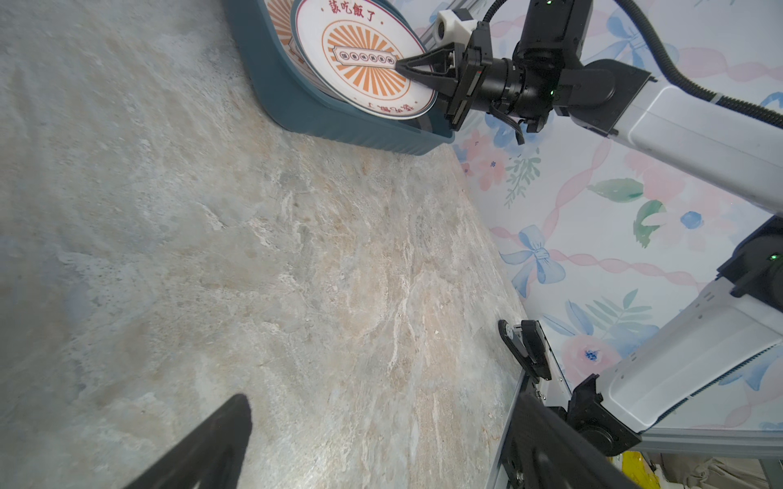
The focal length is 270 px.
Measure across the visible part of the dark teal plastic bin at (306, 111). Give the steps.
Real size: about 28.6 cm
Edge pixels: (235, 39), (417, 154)
Size in the image = sqrt((417 - 235)^2 + (154 - 39)^2) = 215 px
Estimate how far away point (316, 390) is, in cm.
23.2
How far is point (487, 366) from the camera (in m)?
0.453
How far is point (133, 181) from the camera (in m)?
0.188
